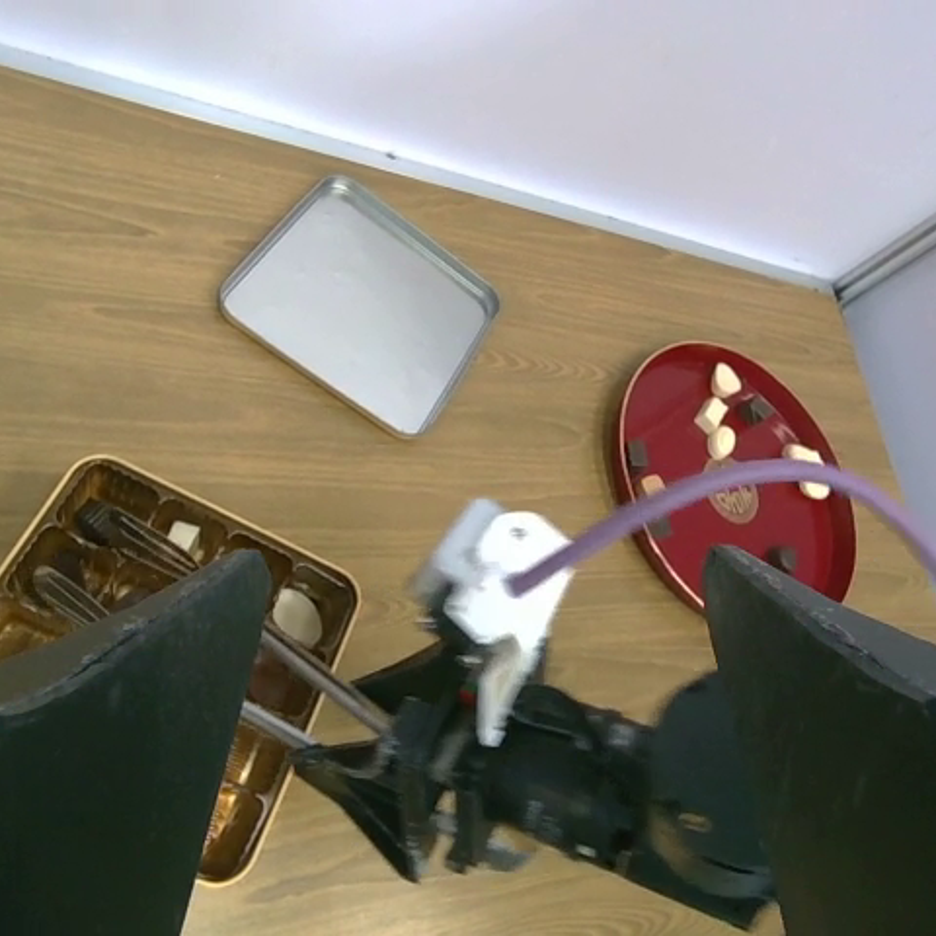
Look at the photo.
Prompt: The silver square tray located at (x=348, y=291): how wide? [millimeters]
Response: It measures about 188 millimeters.

